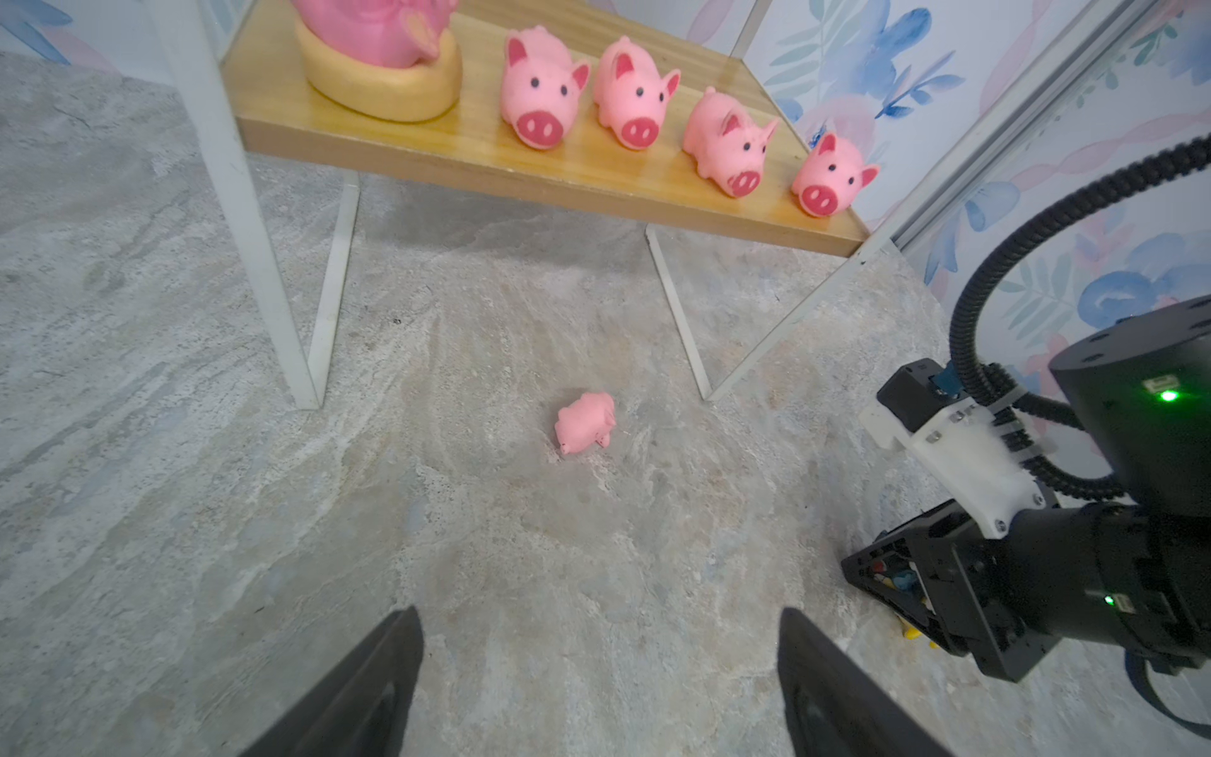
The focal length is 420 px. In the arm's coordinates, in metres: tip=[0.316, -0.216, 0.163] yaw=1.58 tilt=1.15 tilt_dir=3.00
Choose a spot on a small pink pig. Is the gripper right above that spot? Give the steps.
Small pink pig: at (632, 96)
Spot straight below the gripper: (501, 683)
Error right in the picture ≈ 0.005 m
Error up in the picture ≈ 0.185 m
Picture right, in the arm's axes = (cos(yaw), sin(yaw)) = (cos(1.58), sin(1.58)) = (-0.009, 1.000)
Picture up, in the arm's axes = (-sin(yaw), cos(yaw)) = (-1.000, -0.009)
Move = error right × picture right + error up × picture up = 0.005 × (-0.009, 1.000) + 0.185 × (-1.000, -0.009) = (-0.185, 0.003) m
New position = tip + move = (0.316, -0.216) + (-0.185, 0.003) = (0.131, -0.213) m
Distance to move = √((-0.185)² + 0.003²) = 0.185 m
Lined up (within 0.02 m)? 0.185 ≥ 0.02, so no
